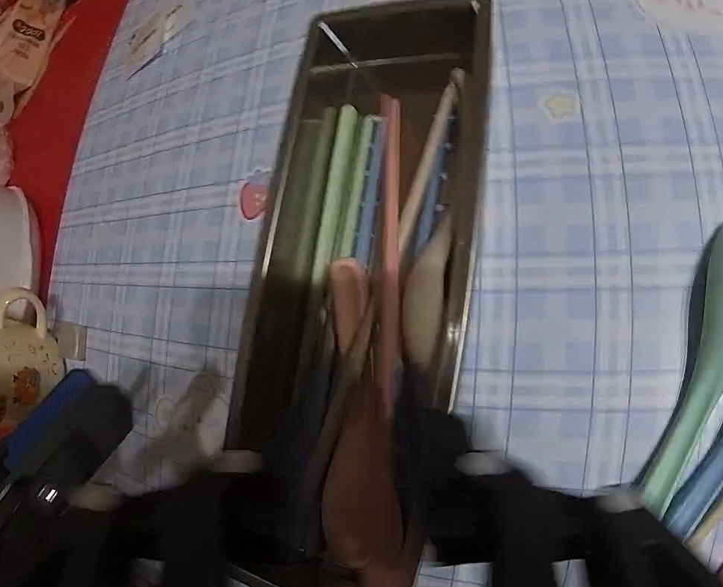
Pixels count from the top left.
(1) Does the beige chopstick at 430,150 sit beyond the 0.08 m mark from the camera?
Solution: Yes
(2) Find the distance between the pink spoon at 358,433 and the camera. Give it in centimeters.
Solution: 19.5
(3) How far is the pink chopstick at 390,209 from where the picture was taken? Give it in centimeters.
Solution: 20.2
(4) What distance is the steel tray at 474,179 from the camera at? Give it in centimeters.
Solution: 16.5
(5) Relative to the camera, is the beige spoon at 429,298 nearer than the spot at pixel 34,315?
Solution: Yes
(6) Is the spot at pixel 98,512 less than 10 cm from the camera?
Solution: Yes
